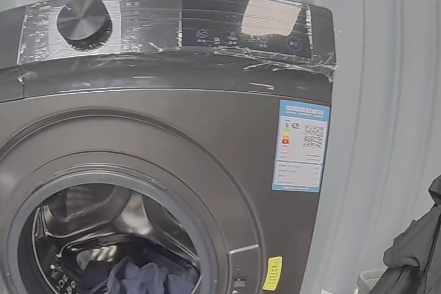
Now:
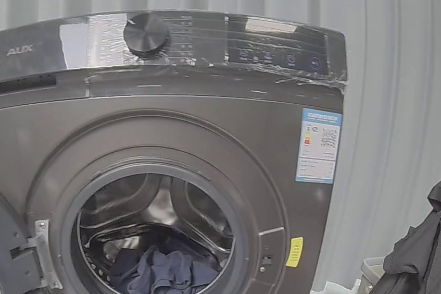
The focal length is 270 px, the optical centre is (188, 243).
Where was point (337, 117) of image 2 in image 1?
[324, 110]
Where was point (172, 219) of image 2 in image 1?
[147, 228]
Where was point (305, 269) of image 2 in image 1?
[287, 290]
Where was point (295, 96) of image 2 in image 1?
[271, 86]
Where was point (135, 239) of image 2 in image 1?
[111, 249]
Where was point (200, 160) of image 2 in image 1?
[154, 166]
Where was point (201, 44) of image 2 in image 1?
[149, 26]
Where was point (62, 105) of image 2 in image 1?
out of view
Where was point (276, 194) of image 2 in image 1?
[248, 206]
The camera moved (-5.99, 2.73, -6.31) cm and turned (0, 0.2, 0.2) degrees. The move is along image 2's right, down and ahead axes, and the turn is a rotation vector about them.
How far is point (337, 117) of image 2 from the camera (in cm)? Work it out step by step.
In image 1: (324, 110)
Lens distortion: too large to triangulate
Estimated depth ≈ 35.2 cm
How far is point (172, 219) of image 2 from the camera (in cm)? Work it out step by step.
In image 1: (147, 228)
Lens distortion: small
With the camera's turn undone = (147, 228) rotated by (0, -0.2, -0.2) degrees = (146, 228)
Disparity in x = 146 - 172 = -26 px
Pixels from centre = 146 - 188 = -42 px
Depth = (focal length × move right - pixels from centre × move ahead) / disparity = (270 × (-5.99) - (-42) × (-6.31)) / (-26) = (-1617.3 - 265.02) / (-26) = -1882.32 / (-26) = 72.4 cm
